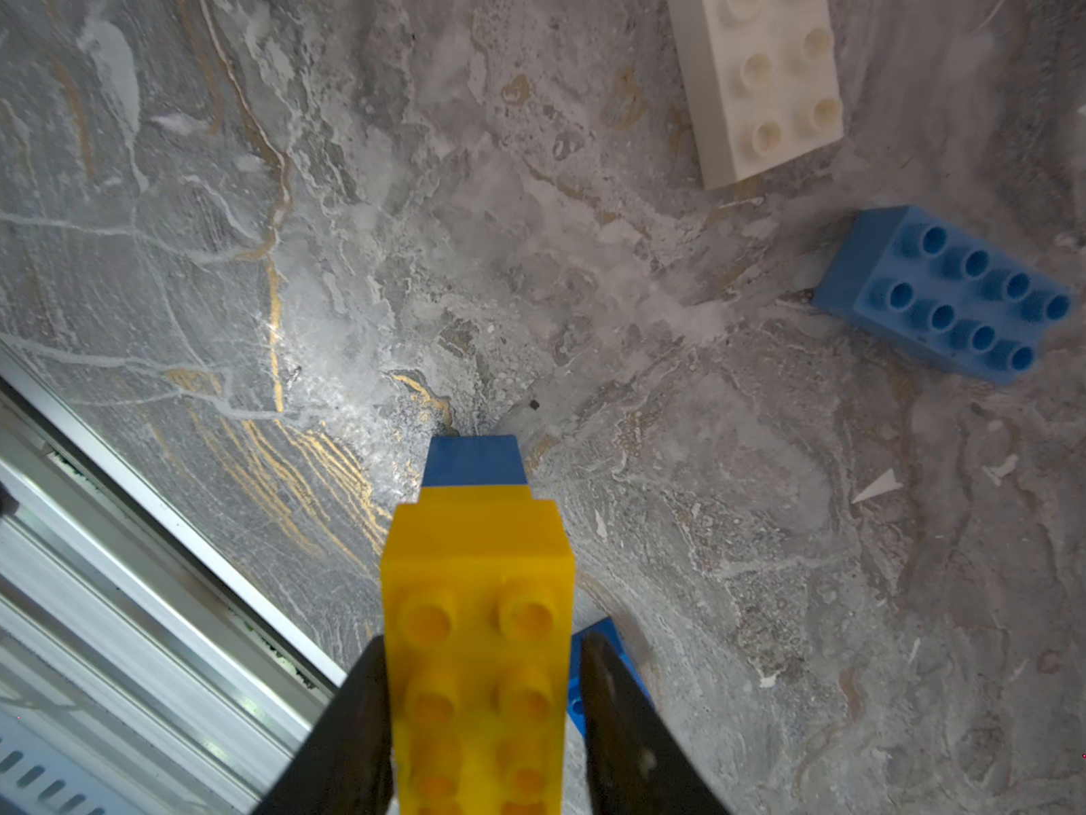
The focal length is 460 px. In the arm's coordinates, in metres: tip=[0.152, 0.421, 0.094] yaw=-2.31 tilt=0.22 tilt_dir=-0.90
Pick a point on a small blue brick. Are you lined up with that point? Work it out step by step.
Small blue brick: pixel (918, 284)
Going straight down, the gripper lands at: (495, 661)
Gap right in the picture ≈ 0.137 m
Gap up in the picture ≈ 0.072 m
Picture right, in the arm's axes = (cos(yaw), sin(yaw)) = (cos(-2.31), sin(-2.31)) = (-0.674, -0.739)
Picture up, in the arm's axes = (-sin(yaw), cos(yaw)) = (0.739, -0.674)
Move = gap right × picture right + gap up × picture up = 0.137 × (-0.674, -0.739) + 0.072 × (0.739, -0.674) = (-0.039, -0.150) m
Goal = tip + move = (0.152, 0.421) + (-0.039, -0.150) = (0.113, 0.271) m
Distance to move = √((-0.039)² + (-0.150)²) = 0.155 m
Lined up (within 0.02 m)? 0.155 ≥ 0.02, so no
